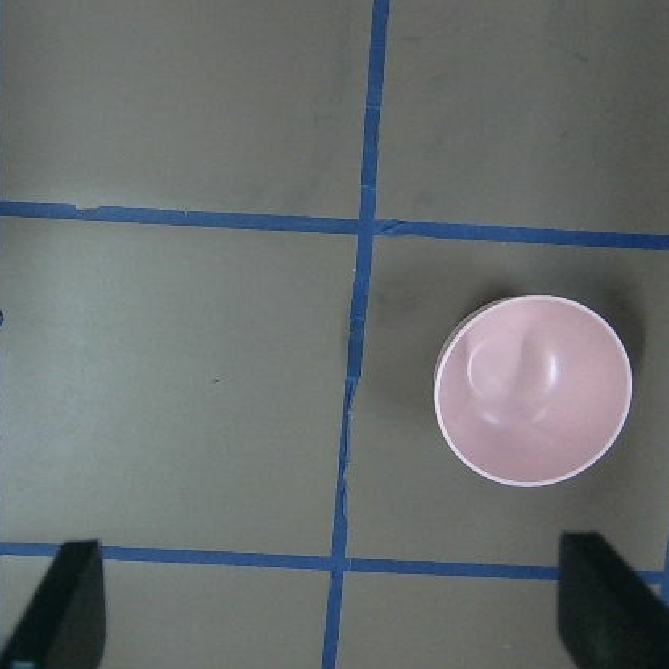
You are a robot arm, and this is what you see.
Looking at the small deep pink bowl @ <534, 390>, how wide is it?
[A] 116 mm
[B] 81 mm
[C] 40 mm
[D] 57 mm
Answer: [A] 116 mm
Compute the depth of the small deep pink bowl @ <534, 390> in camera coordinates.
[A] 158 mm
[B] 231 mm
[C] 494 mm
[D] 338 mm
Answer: [C] 494 mm
